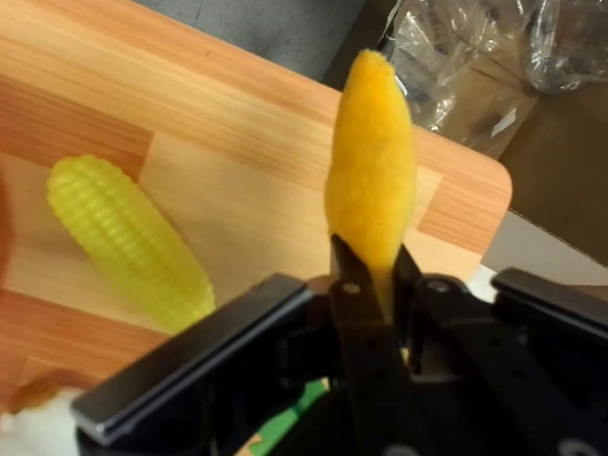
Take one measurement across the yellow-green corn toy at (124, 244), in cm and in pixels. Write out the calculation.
True size ~ 3.4 cm
Edges: (98, 267), (162, 214)
Size in the image = sqrt((162 - 98)**2 + (267 - 214)**2) = 83 px
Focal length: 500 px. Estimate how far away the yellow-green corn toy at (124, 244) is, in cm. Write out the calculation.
Depth = focal length * true size / size in the image = 500 * 3.4 / 83 = 20.5 cm
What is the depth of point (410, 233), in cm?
24.8
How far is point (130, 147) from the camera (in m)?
0.220
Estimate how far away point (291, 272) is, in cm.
24.8
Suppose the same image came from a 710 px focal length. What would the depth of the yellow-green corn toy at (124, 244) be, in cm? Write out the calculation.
Depth = focal length * true size / size in the image = 710 * 3.4 / 83 = 29.1 cm
